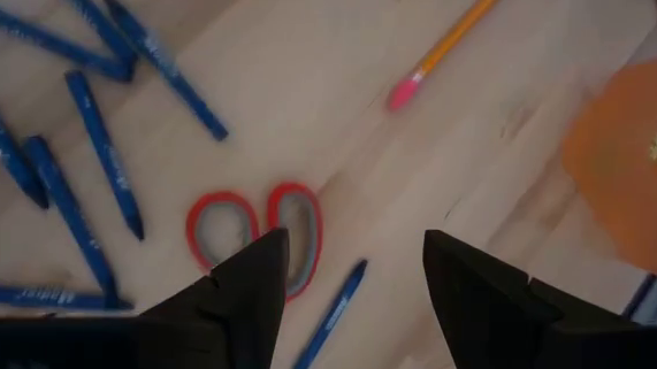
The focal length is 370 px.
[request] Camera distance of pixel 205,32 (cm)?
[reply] 19.6 centimeters.
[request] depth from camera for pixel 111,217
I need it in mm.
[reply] 191 millimeters.
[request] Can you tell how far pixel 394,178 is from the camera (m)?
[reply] 0.256 meters.
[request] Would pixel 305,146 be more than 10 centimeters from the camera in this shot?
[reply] Yes.
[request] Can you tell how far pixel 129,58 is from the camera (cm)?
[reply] 18.2 centimeters.
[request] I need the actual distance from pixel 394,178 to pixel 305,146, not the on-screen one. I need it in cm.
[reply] 6.8 centimeters.
